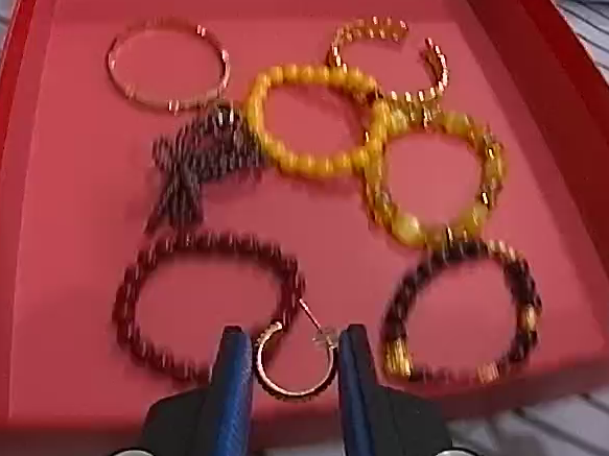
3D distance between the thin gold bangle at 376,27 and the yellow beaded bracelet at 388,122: 76 mm
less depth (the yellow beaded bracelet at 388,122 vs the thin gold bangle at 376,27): the yellow beaded bracelet
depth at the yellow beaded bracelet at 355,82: 280 mm
